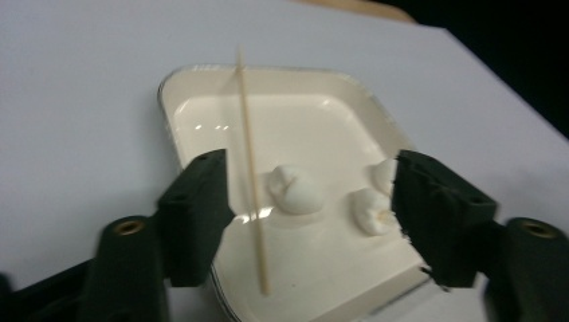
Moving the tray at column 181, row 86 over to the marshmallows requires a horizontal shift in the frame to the right.
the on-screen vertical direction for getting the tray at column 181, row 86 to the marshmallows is down
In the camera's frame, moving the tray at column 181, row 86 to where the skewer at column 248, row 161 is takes 38 millimeters right, 42 millimeters down and 1 millimeter back.
